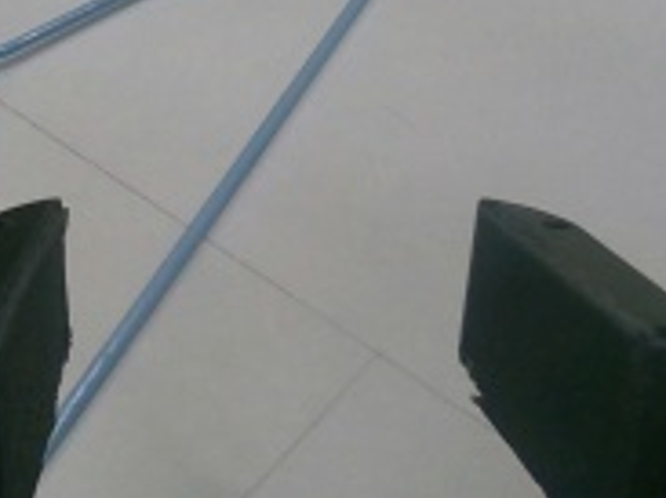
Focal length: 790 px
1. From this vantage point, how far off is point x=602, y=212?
0.219 m.
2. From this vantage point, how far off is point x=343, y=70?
0.254 m.
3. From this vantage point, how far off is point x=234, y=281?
0.201 m.
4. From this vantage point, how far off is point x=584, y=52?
0.261 m.
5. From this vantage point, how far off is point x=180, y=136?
0.234 m.
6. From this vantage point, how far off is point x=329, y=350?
0.189 m.
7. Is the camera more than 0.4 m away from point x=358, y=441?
No.
